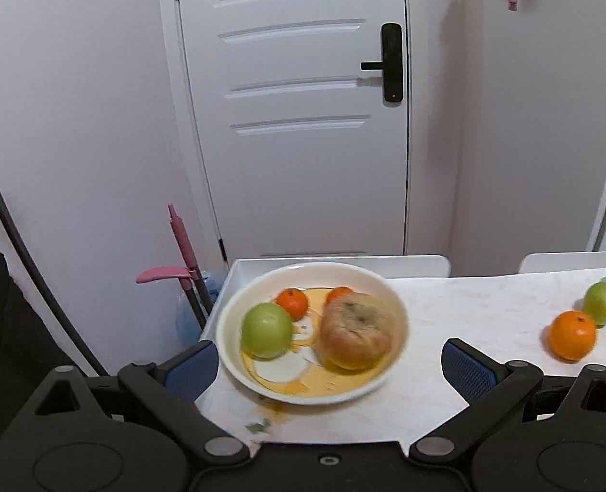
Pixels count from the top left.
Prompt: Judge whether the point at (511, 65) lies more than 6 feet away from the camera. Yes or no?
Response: no

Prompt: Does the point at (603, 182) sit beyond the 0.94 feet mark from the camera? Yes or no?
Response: yes

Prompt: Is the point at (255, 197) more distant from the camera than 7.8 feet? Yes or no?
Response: no

